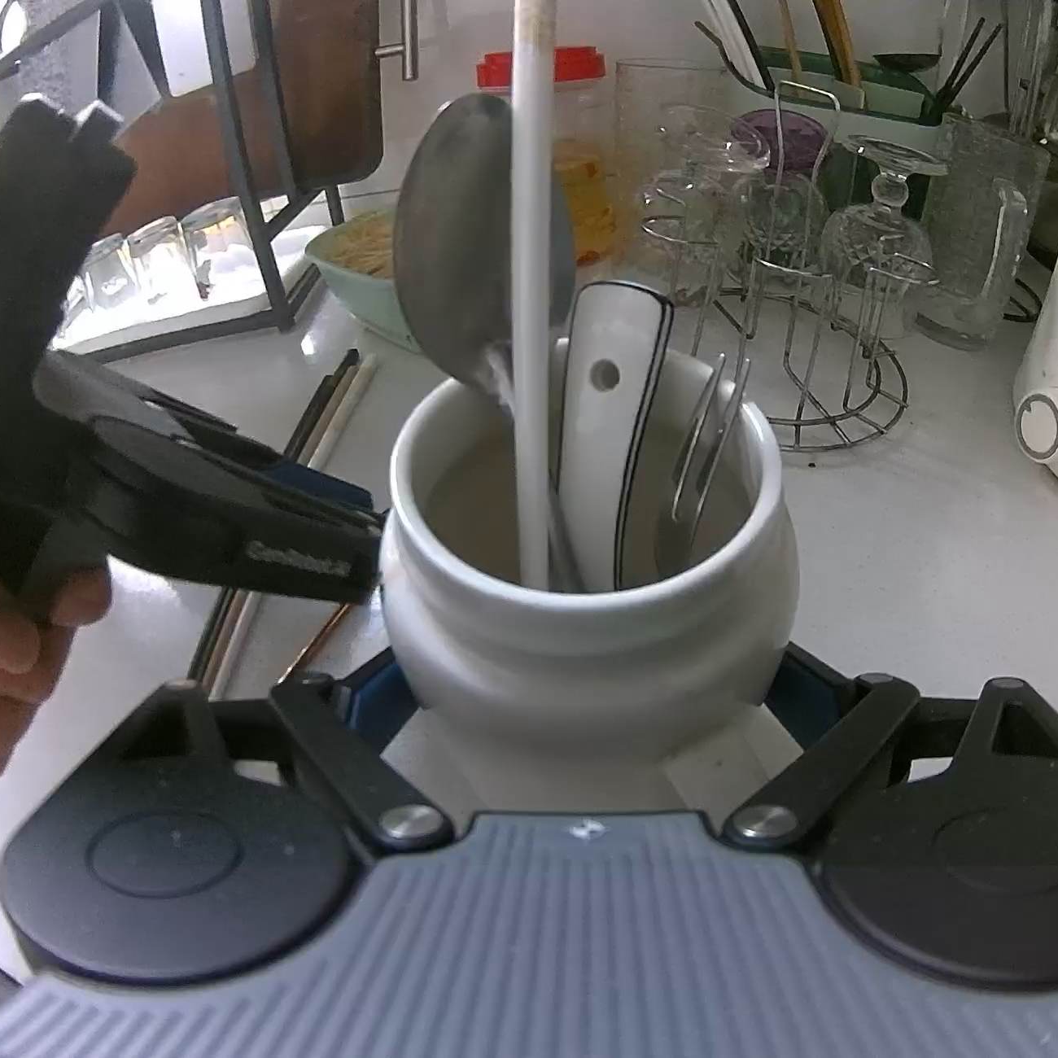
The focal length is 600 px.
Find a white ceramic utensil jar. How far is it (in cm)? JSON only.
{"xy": [569, 684], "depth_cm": 7.8}
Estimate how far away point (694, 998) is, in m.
0.034
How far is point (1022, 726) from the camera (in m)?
0.070
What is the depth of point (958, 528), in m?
0.250
